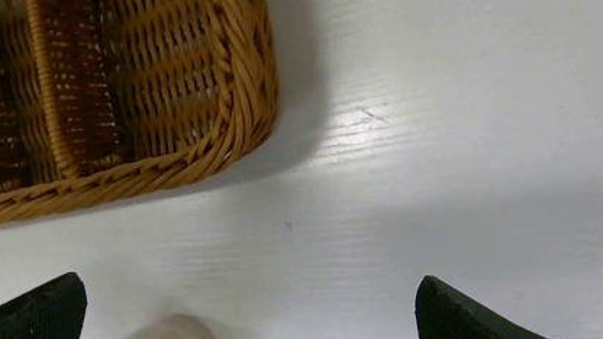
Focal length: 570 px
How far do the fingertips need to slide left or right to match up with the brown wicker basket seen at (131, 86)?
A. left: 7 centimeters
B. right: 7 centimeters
A
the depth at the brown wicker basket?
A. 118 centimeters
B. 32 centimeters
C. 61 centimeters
B
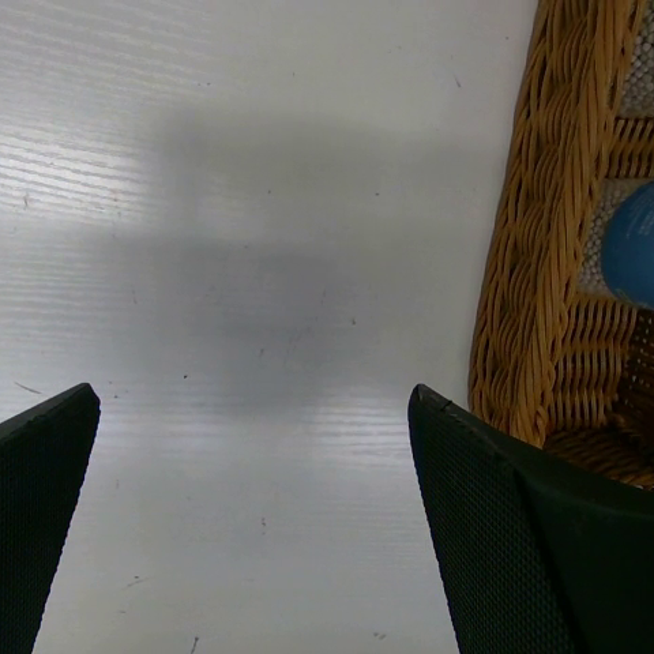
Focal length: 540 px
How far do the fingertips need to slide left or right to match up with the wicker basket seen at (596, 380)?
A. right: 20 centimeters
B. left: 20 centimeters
A
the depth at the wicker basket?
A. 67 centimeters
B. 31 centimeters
B
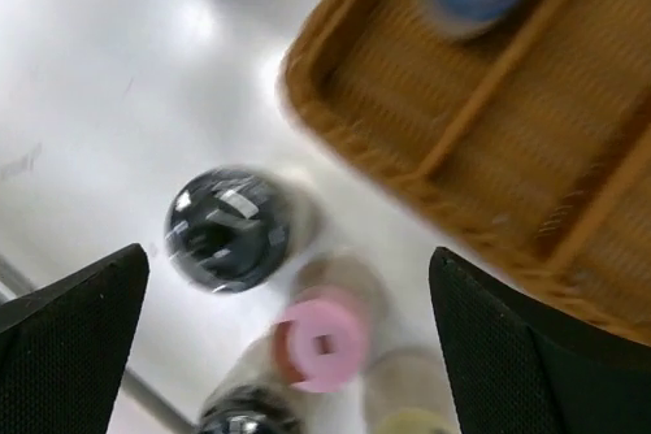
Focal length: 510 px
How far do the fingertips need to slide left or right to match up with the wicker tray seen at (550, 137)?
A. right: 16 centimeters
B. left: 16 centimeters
A
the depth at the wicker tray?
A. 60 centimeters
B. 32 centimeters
B
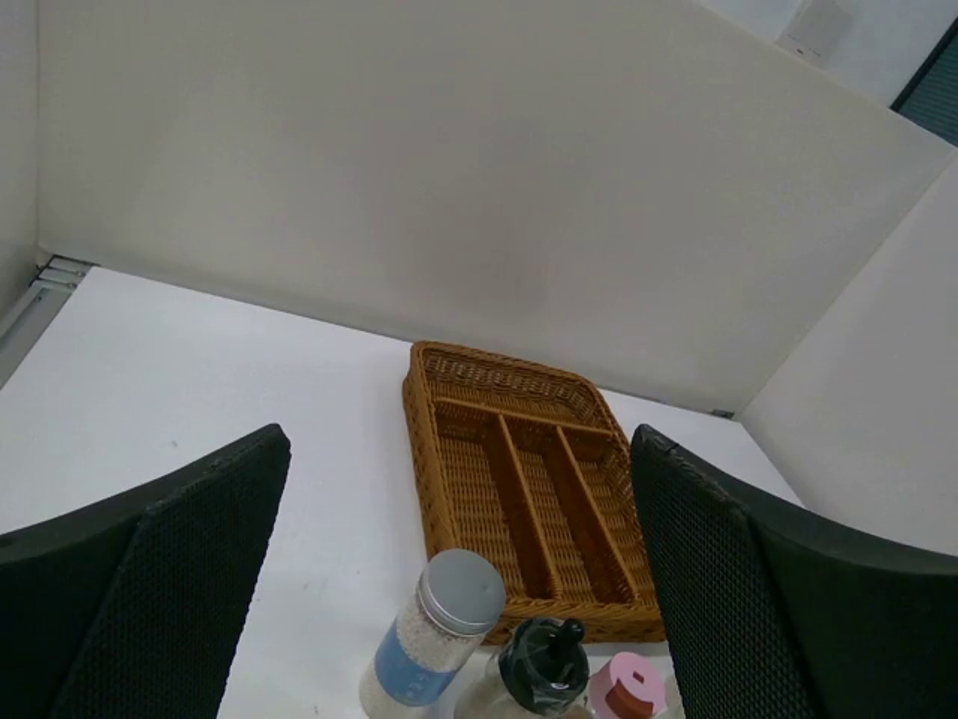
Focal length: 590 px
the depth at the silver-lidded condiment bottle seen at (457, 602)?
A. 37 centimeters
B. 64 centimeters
A
